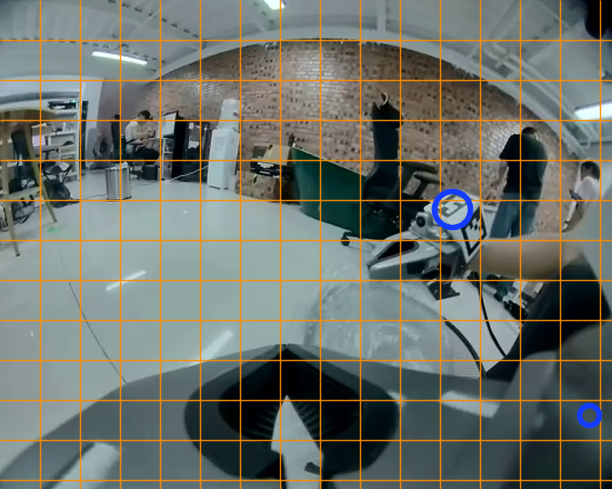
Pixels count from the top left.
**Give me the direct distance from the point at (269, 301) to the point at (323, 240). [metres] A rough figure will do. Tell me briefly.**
Estimated: 0.79 m.

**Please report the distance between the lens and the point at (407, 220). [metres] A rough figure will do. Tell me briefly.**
Somewhere near 1.12 m.

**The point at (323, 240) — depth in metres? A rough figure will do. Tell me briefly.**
That's 1.24 m.

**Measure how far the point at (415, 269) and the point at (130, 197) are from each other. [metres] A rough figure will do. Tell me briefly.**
roughly 2.12 m

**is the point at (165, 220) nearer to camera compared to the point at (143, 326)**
no

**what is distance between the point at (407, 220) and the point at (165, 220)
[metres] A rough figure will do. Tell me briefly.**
I'd say 1.59 m.

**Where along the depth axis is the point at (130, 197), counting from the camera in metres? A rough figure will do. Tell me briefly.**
Somewhere near 1.19 m.

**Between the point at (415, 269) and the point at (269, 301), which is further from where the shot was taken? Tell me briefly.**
The point at (269, 301) lies farther out.

